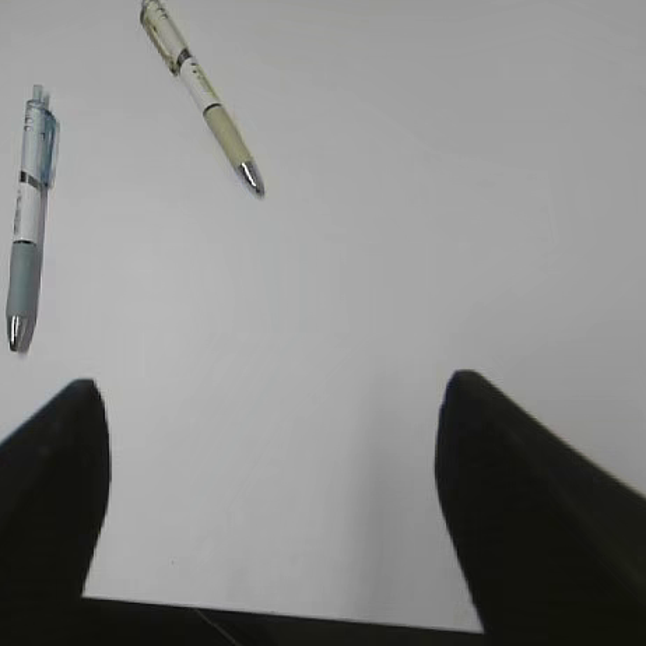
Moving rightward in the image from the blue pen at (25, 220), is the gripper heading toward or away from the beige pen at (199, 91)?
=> toward
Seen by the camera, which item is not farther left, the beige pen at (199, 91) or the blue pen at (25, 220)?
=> the beige pen
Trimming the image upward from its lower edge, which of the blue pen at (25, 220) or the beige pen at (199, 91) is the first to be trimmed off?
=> the blue pen
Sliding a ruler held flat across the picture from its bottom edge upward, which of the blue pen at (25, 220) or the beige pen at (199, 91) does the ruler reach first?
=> the blue pen
